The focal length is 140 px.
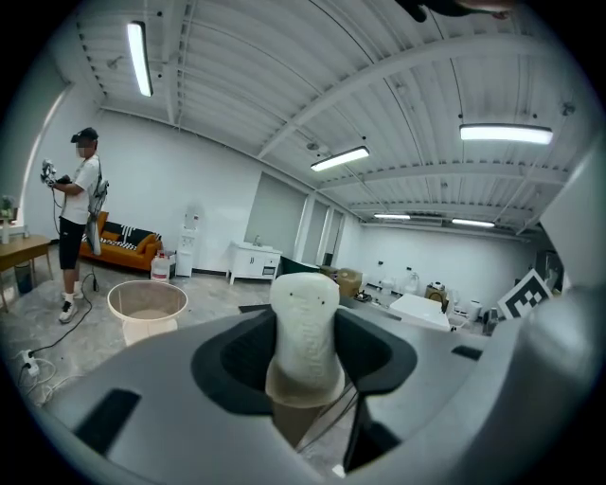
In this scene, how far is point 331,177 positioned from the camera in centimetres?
331.3

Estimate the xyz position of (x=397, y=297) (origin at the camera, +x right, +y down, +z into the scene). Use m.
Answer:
(3.086, 1.838, 4.005)

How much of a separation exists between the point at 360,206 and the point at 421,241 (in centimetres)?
248.4

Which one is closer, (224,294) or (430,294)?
(224,294)

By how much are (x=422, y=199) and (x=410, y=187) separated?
2.293ft

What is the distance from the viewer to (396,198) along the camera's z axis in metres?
3.381

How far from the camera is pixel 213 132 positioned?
203.1 cm

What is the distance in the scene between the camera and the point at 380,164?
2263 millimetres

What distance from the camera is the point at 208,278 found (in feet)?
7.675

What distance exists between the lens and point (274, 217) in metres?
3.383

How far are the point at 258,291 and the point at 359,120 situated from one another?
10.234 feet

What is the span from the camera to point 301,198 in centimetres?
384.8

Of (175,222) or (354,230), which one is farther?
(354,230)

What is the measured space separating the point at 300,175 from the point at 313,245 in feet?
6.863

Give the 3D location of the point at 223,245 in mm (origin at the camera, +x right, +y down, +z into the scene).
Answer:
(-1597, 73, 2639)

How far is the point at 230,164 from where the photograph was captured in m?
2.501

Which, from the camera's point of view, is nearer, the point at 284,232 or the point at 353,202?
the point at 284,232

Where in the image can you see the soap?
[303, 327]
